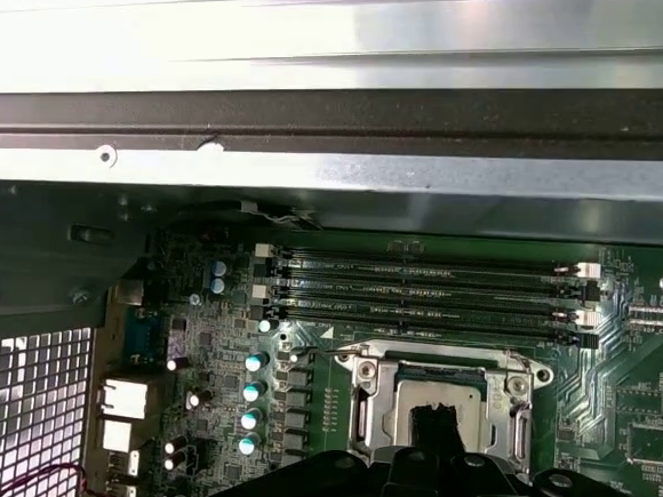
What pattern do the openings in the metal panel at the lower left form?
Grid
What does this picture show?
It shows the inside of a computer case, with a green circuit board holding a processor socket and memory slots, and a dark gripper reaching in from the bottom edge.
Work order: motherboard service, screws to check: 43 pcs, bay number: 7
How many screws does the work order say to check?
43 pcs
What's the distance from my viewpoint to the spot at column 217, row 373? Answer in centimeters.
23.4 cm
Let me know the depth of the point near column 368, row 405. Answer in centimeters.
21.4 cm
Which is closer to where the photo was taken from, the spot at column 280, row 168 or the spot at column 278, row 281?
the spot at column 280, row 168
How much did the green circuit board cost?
The photo can't tell us its price.
